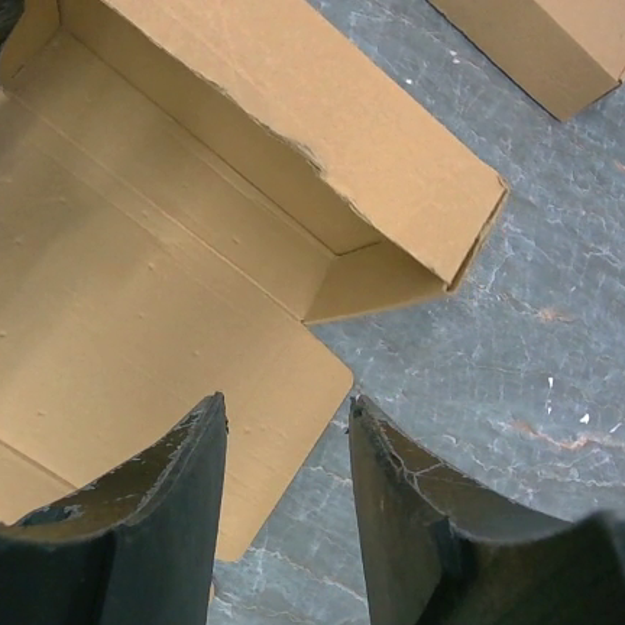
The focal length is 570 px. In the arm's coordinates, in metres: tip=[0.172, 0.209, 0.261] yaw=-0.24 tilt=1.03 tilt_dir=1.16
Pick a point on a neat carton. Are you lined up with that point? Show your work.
Neat carton: at (211, 184)
Spot straight below the gripper: (191, 412)
Gap right in the image ≈ 0.011 m
Gap up in the image ≈ 0.162 m
Image right, in the arm's axes = (cos(yaw), sin(yaw)) = (cos(-0.24), sin(-0.24)) = (0.971, -0.238)
Image up, in the arm's axes = (-sin(yaw), cos(yaw)) = (0.238, 0.971)
Move = gap right · image right + gap up · image up = 0.011 · (0.971, -0.238) + 0.162 · (0.238, 0.971) = (0.049, 0.155) m
New position = tip + move = (0.172, 0.209) + (0.049, 0.155) = (0.221, 0.364) m
Length of the move = √(0.049² + 0.155²) = 0.163 m
Lined up (within 0.02 m)? 0.163 ≥ 0.02, so no
